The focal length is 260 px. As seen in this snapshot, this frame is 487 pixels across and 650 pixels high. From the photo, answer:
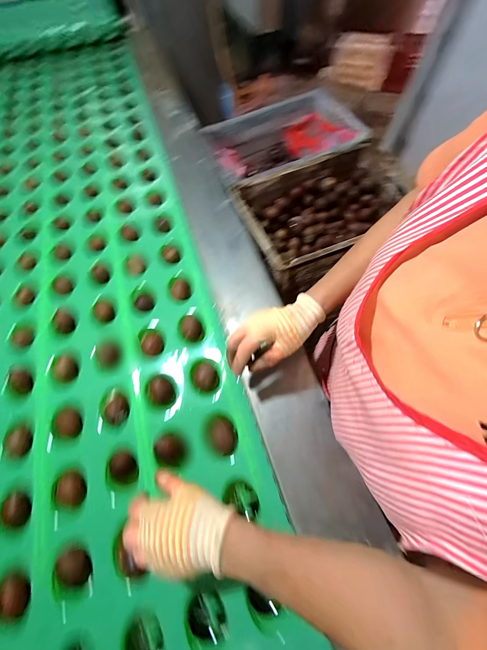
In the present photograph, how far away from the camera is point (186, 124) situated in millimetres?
759

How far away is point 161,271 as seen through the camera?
55.8 centimetres

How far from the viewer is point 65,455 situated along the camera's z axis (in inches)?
16.19

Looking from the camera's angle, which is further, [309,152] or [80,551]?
[309,152]

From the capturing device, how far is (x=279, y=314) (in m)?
0.359

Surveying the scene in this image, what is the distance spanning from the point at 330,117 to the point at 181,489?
1103 mm

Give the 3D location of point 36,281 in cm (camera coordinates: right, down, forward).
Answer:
(-45.6, -9.6, 56.3)

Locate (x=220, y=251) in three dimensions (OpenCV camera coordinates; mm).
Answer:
(-51, -161, 558)

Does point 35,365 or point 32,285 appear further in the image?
point 32,285

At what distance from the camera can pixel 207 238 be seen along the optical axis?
584 millimetres

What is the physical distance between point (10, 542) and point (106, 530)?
128mm

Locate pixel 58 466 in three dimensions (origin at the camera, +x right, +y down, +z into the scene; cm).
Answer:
(-29.1, 22.3, 40.3)

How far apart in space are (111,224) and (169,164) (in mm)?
246

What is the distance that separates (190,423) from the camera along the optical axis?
0.431 meters

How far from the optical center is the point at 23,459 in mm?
411

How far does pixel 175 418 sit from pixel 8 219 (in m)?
0.690

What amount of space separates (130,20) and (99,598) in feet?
5.792

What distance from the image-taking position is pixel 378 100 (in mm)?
1820

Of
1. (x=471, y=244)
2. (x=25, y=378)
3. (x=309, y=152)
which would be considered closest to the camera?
(x=471, y=244)

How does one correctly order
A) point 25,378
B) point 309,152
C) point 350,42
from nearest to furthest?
point 25,378
point 309,152
point 350,42

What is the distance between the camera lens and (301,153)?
3.139 ft

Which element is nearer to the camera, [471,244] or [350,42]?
[471,244]

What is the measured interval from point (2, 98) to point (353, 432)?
148.8cm
